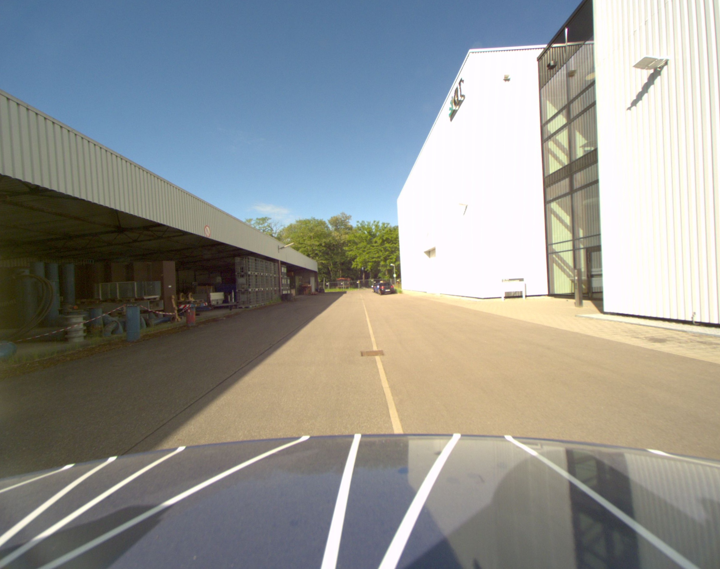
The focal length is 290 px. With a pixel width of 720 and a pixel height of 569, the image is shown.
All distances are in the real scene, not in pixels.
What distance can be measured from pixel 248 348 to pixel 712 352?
9.57 meters

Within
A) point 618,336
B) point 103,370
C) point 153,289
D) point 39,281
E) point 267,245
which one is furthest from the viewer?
point 267,245

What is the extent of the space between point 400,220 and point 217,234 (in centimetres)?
3505

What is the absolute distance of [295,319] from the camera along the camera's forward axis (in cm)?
1384

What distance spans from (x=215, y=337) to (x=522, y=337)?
917cm

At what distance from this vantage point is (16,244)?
52.2 ft

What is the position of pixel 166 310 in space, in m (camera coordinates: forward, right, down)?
(12.74, -8.45, 1.14)

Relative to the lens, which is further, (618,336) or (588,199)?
(588,199)

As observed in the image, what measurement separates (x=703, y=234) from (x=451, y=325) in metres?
6.14

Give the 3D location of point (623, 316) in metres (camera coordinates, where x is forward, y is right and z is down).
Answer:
(8.00, 7.14, 0.87)

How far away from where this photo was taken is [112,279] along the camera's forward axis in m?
12.6

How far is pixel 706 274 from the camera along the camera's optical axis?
605 cm

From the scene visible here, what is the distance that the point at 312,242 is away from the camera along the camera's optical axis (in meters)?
59.8

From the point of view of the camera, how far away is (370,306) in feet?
65.5

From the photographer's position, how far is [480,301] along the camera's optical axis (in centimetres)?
1712

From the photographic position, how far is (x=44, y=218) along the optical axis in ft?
42.4

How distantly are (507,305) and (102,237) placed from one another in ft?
75.4

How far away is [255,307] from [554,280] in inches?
734

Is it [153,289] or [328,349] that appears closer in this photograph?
[328,349]

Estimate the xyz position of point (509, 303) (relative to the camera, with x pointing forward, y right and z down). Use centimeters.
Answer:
(1577, 798, 103)

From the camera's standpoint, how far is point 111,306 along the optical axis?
37.5 feet

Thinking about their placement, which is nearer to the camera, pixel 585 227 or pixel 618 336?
pixel 618 336

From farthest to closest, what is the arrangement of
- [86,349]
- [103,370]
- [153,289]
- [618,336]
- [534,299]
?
[534,299] → [153,289] → [86,349] → [618,336] → [103,370]
